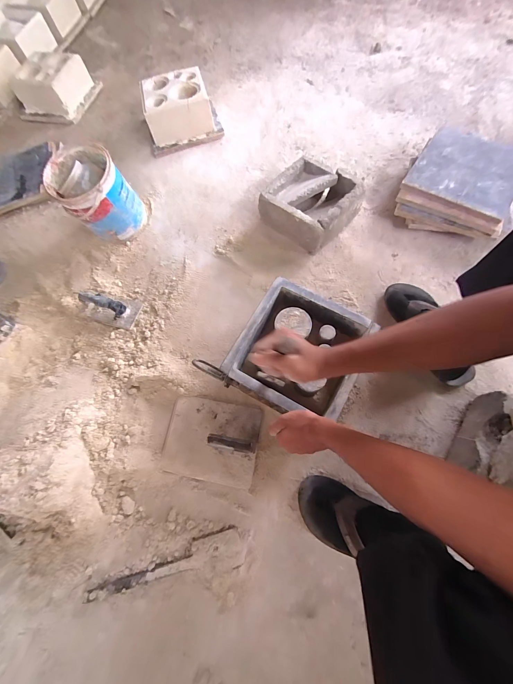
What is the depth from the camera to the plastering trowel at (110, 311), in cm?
71.3
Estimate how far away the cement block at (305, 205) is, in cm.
73.6
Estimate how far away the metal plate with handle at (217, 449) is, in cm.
57.3
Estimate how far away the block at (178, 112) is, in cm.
86.6
